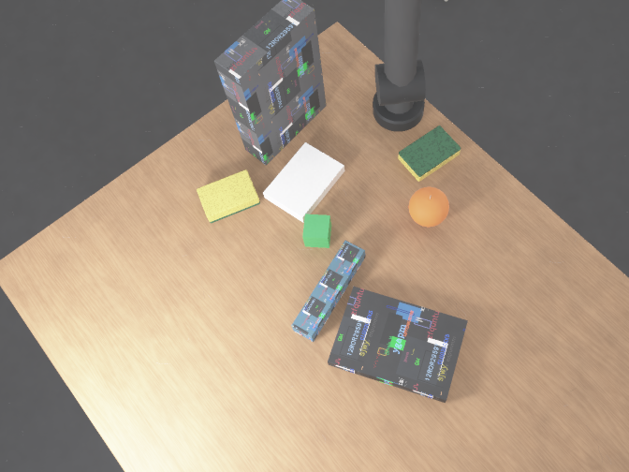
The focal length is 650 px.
Measured point to point, the sponge seen at (x=227, y=196) and point (x=307, y=317) are 0.29 metres apart.
As for point (x=468, y=131) and point (x=317, y=188), the farther away is point (x=468, y=131).
A straight line from point (x=386, y=115) to the box seen at (x=329, y=290) would be 0.38 metres long.
The vector from point (x=519, y=293) to point (x=317, y=188) has a length of 0.42 metres.
The Euclidean distance from point (x=220, y=95) to point (x=238, y=364) measures 1.40 metres.
The sponge seen at (x=227, y=196) has a depth from the camera of 1.25 metres.
In camera coordinates, the box seen at (x=329, y=290) has a depth of 1.15 metres.
